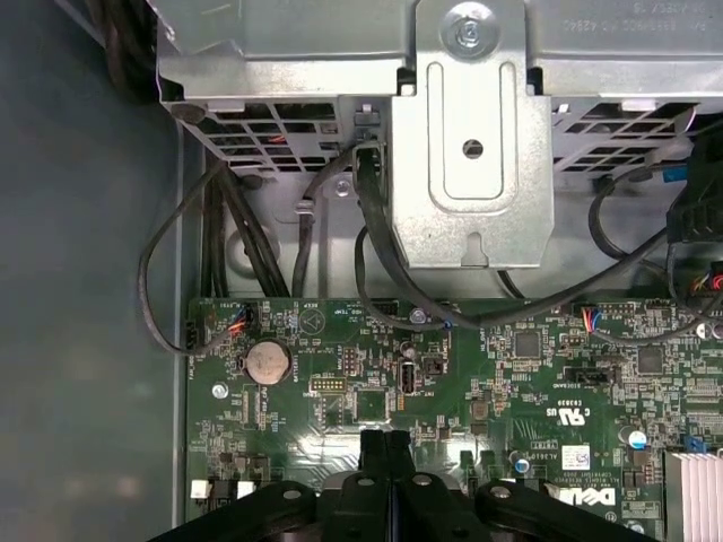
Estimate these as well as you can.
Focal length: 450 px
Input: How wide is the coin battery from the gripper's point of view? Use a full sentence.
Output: The estimated width of the coin battery is 2.2 cm.
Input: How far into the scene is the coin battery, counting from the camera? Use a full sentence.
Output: The distance between the lens and the coin battery is 20.7 cm.
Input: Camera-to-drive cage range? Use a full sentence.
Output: The camera depth at the drive cage is 13.4 cm.
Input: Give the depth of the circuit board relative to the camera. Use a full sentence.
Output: The image puts the circuit board at a depth of 21.1 cm.
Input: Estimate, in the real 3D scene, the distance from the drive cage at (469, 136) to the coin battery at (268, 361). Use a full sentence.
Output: A string stretched from the drive cage to the coin battery would measure 13.3 cm.
